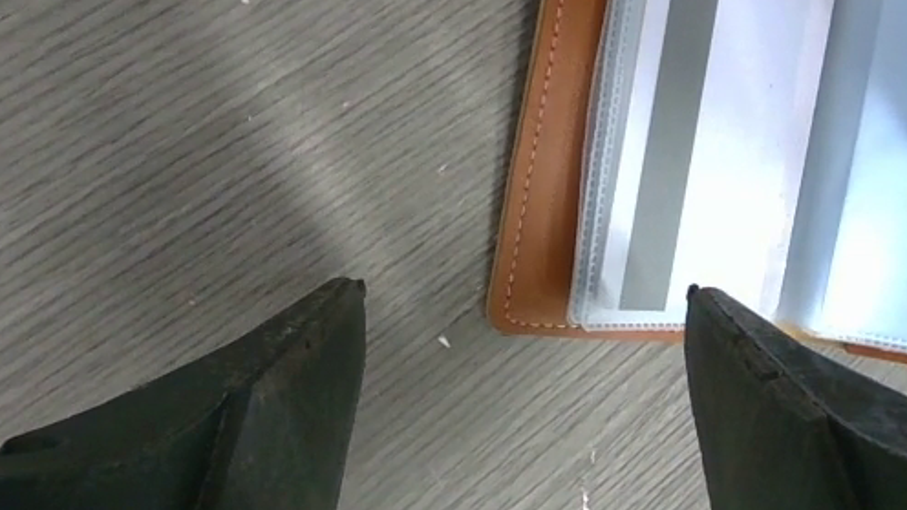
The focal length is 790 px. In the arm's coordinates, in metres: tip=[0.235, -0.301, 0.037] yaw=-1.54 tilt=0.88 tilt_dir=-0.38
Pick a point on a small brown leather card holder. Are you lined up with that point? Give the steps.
Small brown leather card holder: at (538, 231)
Going straight down, the gripper lands at: (481, 280)
Gap right in the picture ≈ 0.011 m
Gap up in the picture ≈ 0.010 m
Picture right, in the arm's axes = (cos(yaw), sin(yaw)) = (cos(-1.54), sin(-1.54)) = (0.031, -1.000)
Picture up, in the arm's axes = (-sin(yaw), cos(yaw)) = (1.000, 0.031)
Move = gap right × picture right + gap up × picture up = 0.011 × (0.031, -1.000) + 0.010 × (1.000, 0.031) = (0.010, -0.011) m
New position = tip + move = (0.235, -0.301) + (0.010, -0.011) = (0.245, -0.312) m
Distance to move = √(0.010² + (-0.011)²) = 0.015 m
Lined up (within 0.02 m)? 0.015 < 0.02, so yes
